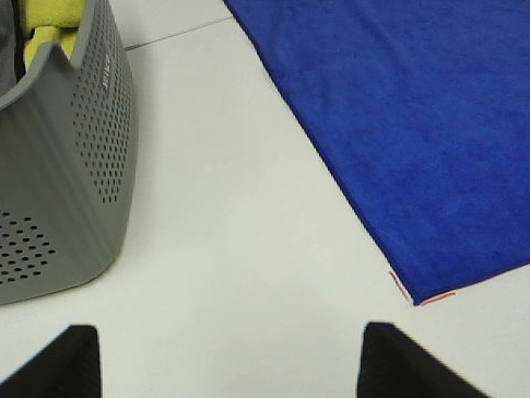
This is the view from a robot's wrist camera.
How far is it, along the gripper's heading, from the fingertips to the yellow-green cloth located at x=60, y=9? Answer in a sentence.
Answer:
Projected onto the approach axis, the distance from the fingertips to the yellow-green cloth located at x=60, y=9 comes to 0.412 m.
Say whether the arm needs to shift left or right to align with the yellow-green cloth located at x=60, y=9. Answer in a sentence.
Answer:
To reach the yellow-green cloth located at x=60, y=9, the hand has to go left.
